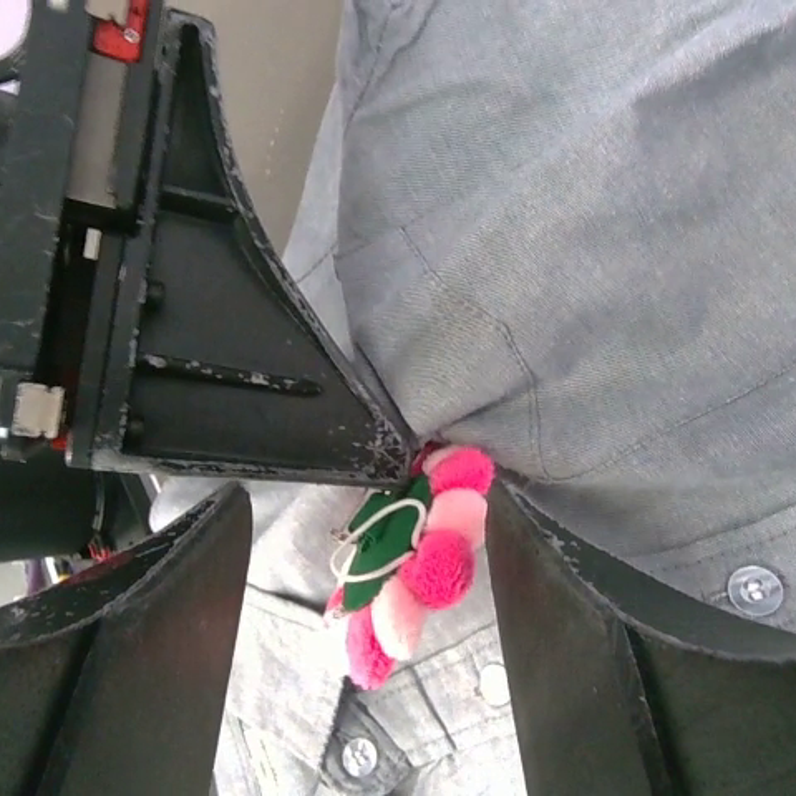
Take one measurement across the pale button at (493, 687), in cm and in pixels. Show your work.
Real span ≈ 1.2 cm
Edge pixels: (490, 664), (496, 706)
Apparent span = √((496 - 490)² + (706 - 664)²) = 42 px
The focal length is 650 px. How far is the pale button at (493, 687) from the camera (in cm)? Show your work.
Depth = focal length · real span / apparent span = 650 · 1.2 / 42 = 18.6 cm
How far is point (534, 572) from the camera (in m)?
0.10
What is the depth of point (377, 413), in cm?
17.4
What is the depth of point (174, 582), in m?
0.09
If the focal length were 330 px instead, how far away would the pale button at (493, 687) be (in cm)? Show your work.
Depth = focal length · real span / apparent span = 330 · 1.2 / 42 = 9.4 cm
